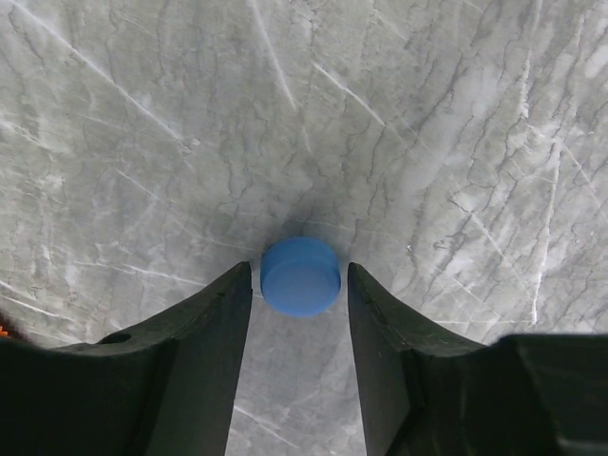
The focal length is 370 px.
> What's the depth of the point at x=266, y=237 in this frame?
14.8 centimetres
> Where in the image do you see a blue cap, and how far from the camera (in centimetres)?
x=300, y=275, 13.7 centimetres
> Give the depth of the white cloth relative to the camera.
not found
